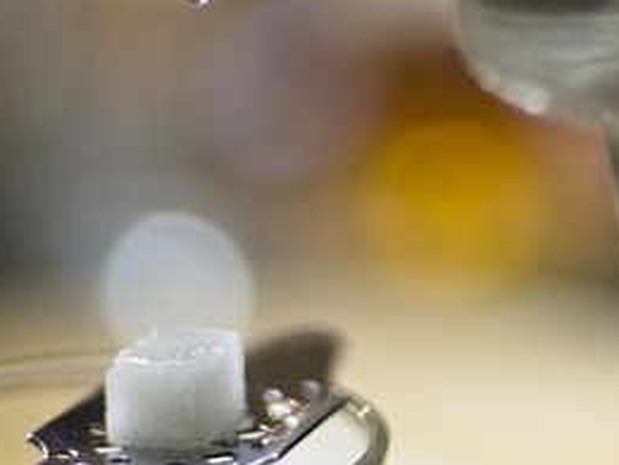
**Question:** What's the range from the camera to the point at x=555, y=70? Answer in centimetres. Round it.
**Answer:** 37 centimeters from the camera.

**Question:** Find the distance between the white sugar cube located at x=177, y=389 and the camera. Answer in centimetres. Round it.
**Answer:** 39 centimeters, roughly.

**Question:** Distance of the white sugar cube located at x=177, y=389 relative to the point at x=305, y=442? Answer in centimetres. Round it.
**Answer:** I'd say 2 centimeters.

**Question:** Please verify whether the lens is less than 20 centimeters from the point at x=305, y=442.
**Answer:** no

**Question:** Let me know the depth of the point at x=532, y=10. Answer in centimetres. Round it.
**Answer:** I'd say 37 centimeters.

